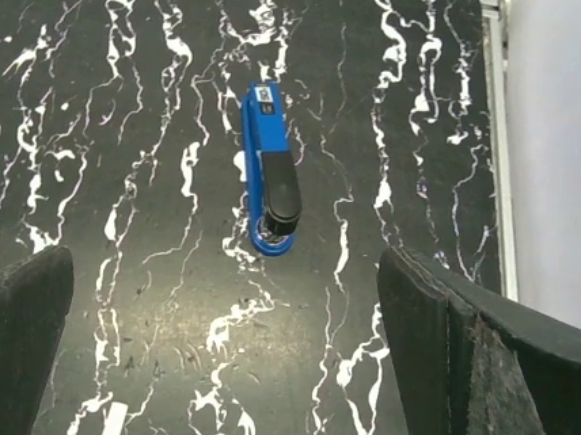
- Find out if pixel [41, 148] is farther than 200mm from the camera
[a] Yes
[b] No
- [a] Yes
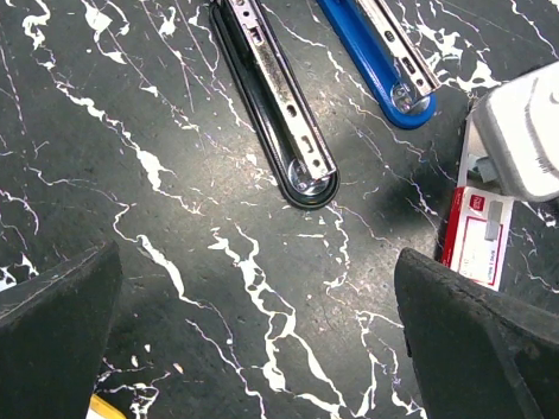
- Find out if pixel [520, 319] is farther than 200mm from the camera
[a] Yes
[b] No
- [b] No
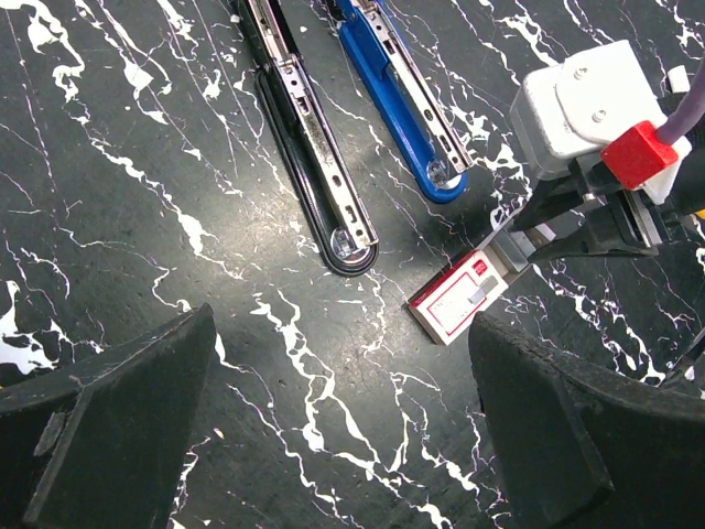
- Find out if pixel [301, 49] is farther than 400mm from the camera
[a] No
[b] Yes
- [a] No
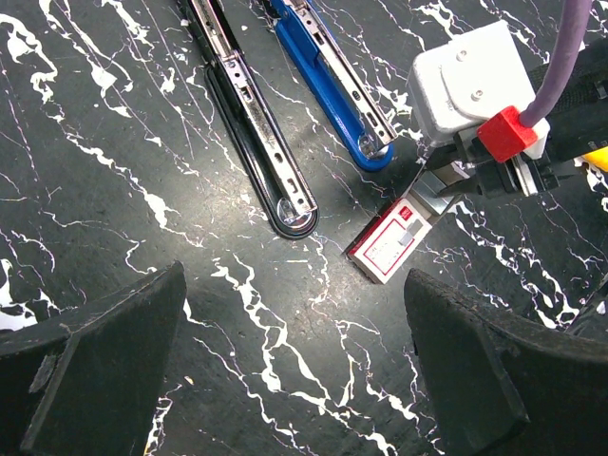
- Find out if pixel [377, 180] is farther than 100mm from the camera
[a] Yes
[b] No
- [a] Yes
